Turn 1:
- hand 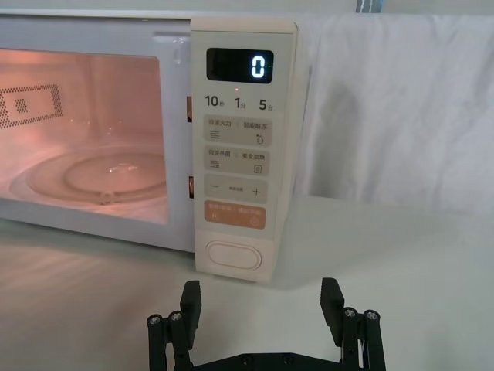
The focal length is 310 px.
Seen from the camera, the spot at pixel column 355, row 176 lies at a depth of 604mm.
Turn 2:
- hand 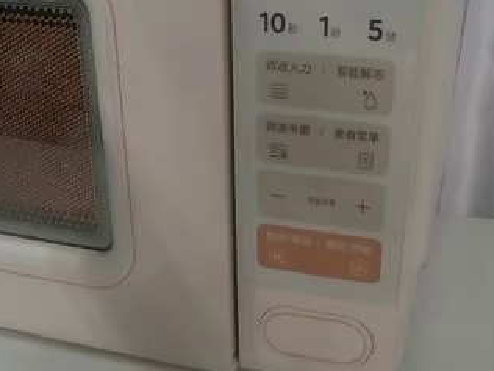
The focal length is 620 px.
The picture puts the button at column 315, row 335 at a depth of 300mm.
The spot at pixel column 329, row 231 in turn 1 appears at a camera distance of 436mm.
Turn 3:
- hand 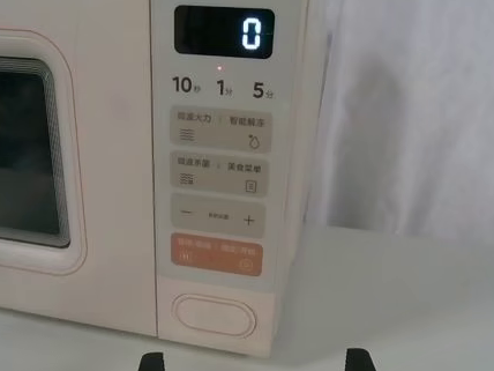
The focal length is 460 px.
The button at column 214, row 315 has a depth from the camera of 299mm.
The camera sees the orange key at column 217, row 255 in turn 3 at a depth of 282mm.
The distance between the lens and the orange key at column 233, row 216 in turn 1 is 285mm.
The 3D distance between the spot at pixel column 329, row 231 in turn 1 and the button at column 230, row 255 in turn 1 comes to 189mm.
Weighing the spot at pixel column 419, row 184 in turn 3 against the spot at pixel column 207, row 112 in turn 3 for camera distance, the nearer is the spot at pixel column 207, row 112 in turn 3.
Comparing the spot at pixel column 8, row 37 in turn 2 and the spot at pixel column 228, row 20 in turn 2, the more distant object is the spot at pixel column 8, row 37 in turn 2.
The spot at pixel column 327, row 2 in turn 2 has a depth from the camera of 240mm.
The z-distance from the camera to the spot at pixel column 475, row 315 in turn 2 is 383mm.
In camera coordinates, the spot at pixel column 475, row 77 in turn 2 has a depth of 567mm.
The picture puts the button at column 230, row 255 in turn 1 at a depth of 305mm.
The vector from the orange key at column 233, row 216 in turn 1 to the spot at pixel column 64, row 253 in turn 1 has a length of 221mm.
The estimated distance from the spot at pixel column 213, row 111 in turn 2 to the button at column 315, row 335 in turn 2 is 119mm.
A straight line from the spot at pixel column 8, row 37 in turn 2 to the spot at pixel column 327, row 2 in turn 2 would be 151mm long.
